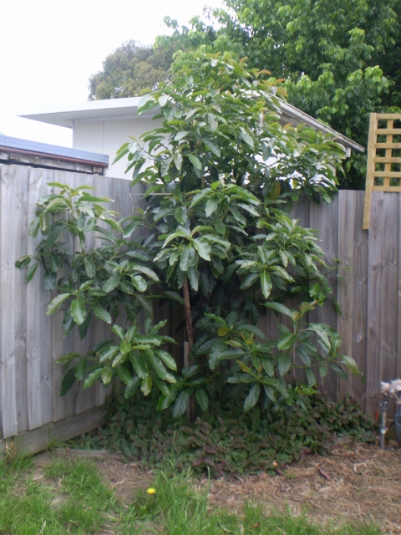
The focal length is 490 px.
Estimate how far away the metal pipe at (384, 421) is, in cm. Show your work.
Endpoints: (384, 394), (382, 449)
Actual span ≈ 36.1 cm
Span in pixels = sqrt((384 - 382)^2 + (449 - 394)^2) = 55 px
Depth = focal length * actual span / span in pixels = 490 * 36.1 / 55 = 321.6 cm
